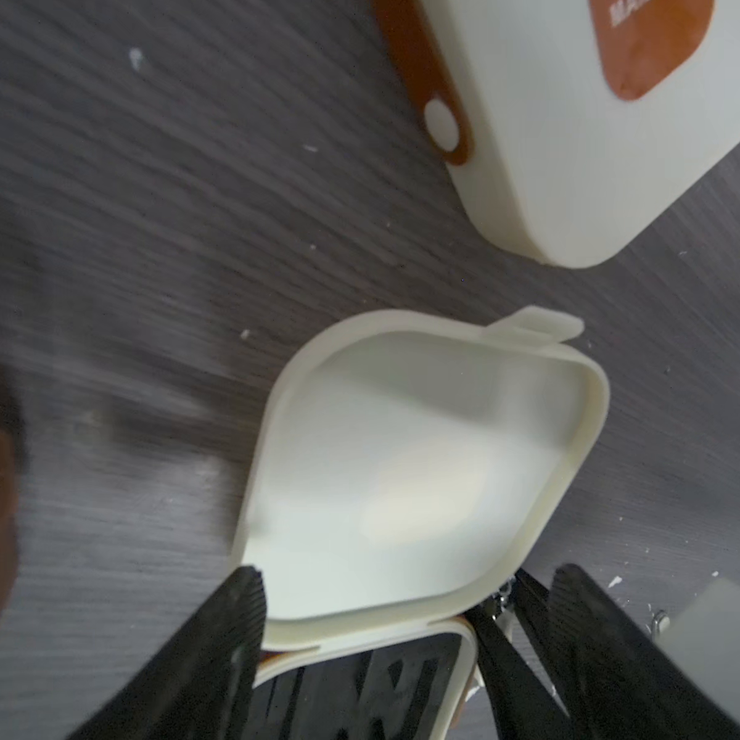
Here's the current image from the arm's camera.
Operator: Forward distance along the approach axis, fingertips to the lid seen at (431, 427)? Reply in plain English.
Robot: The forward distance from the fingertips along the approach axis to the lid seen at (431, 427) is 1.4 inches.
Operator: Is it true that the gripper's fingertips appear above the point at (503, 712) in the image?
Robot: Yes.
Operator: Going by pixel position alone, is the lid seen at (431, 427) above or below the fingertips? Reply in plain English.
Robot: The lid seen at (431, 427) appears above the fingertips in the image.
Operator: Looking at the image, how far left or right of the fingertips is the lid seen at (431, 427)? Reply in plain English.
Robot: Lining my fingers up with the lid seen at (431, 427) takes a sideways move of 0.4 inches to the right.
